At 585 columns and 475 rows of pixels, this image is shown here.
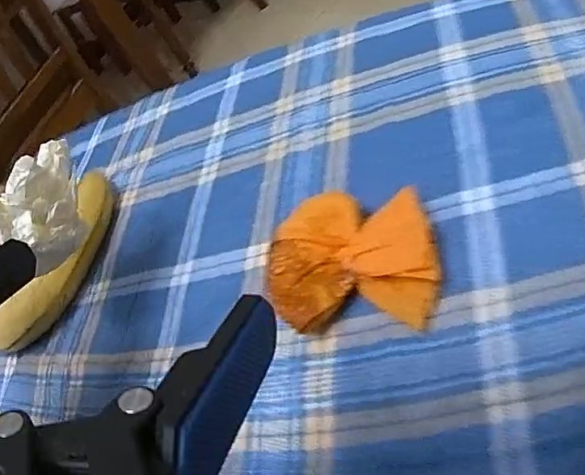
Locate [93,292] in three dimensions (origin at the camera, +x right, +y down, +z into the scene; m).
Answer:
(-0.122, 0.035, 0.283)

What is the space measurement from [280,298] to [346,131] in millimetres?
106

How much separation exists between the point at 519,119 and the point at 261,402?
16.5 centimetres

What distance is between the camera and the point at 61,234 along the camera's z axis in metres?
0.200

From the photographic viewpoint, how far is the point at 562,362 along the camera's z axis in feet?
0.455

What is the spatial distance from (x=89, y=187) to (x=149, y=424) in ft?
0.828

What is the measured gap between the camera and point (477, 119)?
0.213 metres

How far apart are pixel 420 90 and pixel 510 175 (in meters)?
0.079

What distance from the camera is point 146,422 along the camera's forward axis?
0.265 ft

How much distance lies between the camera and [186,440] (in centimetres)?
7.9

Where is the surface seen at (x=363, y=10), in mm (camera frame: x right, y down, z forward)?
(196, -706, 1423)

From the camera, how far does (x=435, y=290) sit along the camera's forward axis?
0.569ft

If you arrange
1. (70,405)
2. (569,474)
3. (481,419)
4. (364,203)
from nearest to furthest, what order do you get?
(569,474) → (481,419) → (364,203) → (70,405)

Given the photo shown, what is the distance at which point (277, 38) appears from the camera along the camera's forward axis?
156.6 cm

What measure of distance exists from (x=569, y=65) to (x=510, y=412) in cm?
16.9

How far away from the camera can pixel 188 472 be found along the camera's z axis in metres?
0.077

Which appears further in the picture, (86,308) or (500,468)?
(86,308)

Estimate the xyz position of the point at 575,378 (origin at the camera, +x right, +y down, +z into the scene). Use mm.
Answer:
(85, 48, 134)

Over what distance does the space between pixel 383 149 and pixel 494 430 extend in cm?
14.0

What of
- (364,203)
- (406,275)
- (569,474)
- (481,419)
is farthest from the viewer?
(364,203)

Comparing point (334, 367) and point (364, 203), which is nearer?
point (334, 367)

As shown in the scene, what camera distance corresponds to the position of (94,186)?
0.305 meters

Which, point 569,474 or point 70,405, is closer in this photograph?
point 569,474
